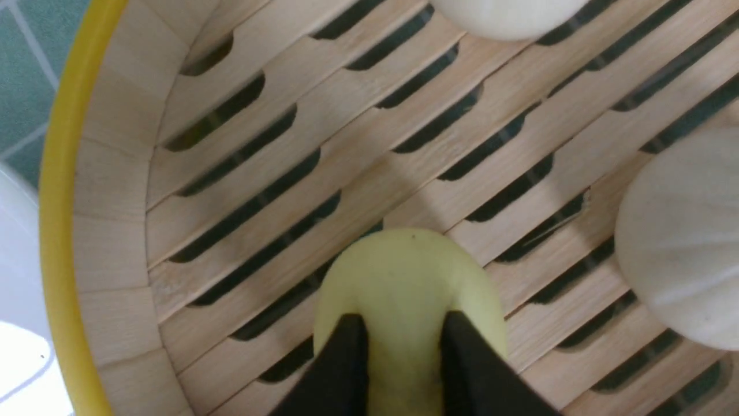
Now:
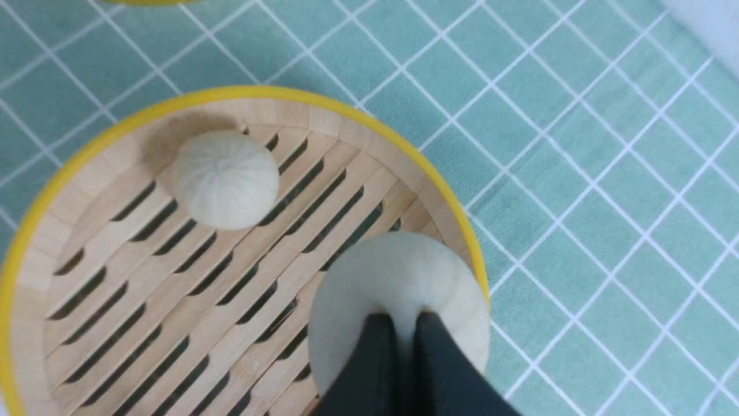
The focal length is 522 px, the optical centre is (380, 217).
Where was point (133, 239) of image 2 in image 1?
[315, 34]
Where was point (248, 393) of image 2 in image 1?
hidden
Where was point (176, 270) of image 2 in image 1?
[380, 103]
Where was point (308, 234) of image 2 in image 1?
[629, 75]
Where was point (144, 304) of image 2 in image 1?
[317, 152]
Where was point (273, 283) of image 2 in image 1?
[546, 159]
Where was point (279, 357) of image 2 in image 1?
[534, 298]
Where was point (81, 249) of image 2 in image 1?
[229, 37]
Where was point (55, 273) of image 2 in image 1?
[183, 69]
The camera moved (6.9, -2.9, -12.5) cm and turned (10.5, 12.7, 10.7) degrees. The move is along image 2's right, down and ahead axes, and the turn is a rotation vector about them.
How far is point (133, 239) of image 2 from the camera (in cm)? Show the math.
Same point in image 1: (315, 34)
Lens distortion: small
With the camera's turn undone = (315, 34) rotated by (-10.5, -12.7, -10.7) degrees = (173, 154)
Shift in y = 154 − 239 = -85 px
Pixels from centre = 154 − 217 = -63 px
Depth = (focal length × move down − pixels from centre × move ahead) / shift = (522 × (-2.9) − (-63) × (-12.5)) / (-85) = (-1513.8 − 787.5) / (-85) = -2301.3 / (-85) = 27.1 cm
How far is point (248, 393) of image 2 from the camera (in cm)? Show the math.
Same point in image 1: hidden, so can't triangulate
Depth ≈ 26.6 cm
